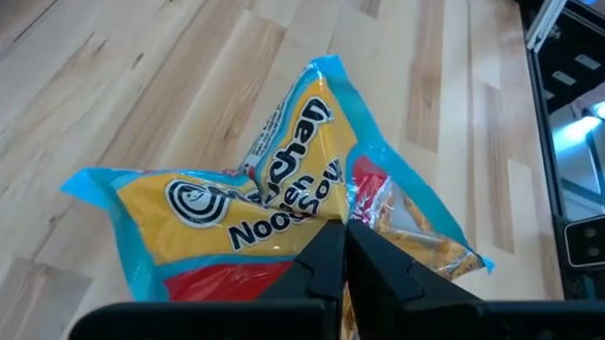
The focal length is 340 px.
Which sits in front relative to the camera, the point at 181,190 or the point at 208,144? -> The point at 181,190
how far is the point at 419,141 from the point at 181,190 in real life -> 10.1 inches
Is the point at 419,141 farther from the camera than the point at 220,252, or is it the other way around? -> The point at 419,141
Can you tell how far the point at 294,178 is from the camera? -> 4.9 inches
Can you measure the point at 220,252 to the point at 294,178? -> 1.5 inches
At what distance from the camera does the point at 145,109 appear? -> 9.6 inches
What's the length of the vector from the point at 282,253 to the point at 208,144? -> 6.0 inches
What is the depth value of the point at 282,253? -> 4.6 inches
